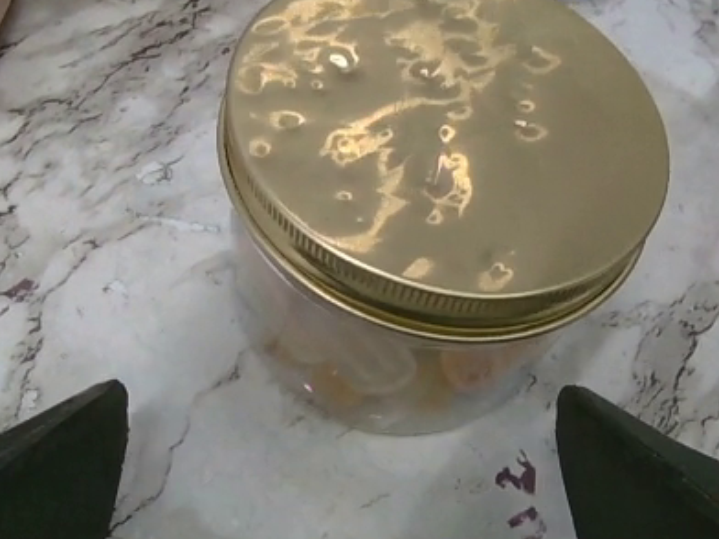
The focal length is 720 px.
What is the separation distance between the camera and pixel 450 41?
139mm

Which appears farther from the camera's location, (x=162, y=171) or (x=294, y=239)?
(x=162, y=171)

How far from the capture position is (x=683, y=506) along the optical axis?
0.087 m

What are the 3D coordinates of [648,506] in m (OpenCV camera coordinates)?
(0.040, 0.033, 0.098)

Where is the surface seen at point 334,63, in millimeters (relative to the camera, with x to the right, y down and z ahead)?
(-4, -37, 131)

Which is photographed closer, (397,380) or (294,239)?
(294,239)

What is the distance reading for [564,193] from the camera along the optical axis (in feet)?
0.408

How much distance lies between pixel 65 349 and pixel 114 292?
18mm

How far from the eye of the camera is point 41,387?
16.2 centimetres

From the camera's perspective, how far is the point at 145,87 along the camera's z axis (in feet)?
0.690

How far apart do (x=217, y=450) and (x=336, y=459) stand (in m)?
0.027

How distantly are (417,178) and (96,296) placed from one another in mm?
94

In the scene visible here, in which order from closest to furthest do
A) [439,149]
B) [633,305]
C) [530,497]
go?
[439,149], [530,497], [633,305]

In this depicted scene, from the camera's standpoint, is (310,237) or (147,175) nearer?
(310,237)

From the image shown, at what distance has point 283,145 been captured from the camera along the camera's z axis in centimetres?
12.0

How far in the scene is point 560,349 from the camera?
185 millimetres

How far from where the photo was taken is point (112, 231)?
0.185 metres

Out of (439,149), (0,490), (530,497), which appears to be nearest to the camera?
(0,490)

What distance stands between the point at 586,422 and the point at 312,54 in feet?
0.270

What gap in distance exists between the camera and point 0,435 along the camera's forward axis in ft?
0.370

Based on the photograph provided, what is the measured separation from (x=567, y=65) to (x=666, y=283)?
8.7 centimetres

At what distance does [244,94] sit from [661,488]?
8.9 centimetres

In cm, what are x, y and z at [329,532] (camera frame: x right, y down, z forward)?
(-0.7, 5.7, 15.4)
